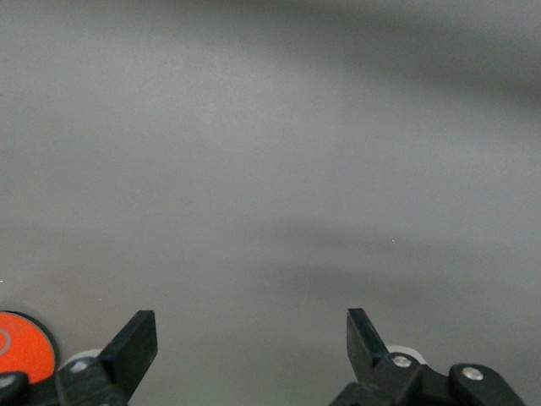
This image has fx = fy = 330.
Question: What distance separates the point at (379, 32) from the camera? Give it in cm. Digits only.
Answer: 52.0

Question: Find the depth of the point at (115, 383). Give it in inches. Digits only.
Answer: 4.6

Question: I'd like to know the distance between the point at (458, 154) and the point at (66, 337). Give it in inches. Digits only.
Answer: 31.4

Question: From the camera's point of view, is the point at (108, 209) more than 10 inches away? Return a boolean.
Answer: True

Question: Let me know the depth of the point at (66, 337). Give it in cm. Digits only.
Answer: 62.8

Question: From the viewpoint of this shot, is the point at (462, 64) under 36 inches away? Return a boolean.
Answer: True

